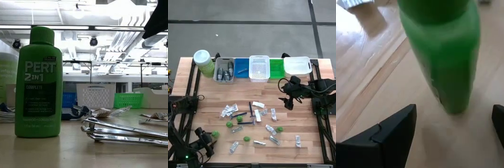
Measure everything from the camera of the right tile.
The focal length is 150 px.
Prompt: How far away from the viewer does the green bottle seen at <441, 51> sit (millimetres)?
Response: 51

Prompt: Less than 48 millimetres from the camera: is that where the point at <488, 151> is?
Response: no

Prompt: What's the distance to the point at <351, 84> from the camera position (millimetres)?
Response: 139

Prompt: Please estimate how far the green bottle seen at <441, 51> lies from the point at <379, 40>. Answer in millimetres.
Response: 115

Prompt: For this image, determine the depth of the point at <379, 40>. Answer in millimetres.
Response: 152

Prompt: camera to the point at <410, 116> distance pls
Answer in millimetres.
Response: 93

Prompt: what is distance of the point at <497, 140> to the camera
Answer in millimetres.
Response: 96

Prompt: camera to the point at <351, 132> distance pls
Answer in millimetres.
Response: 122

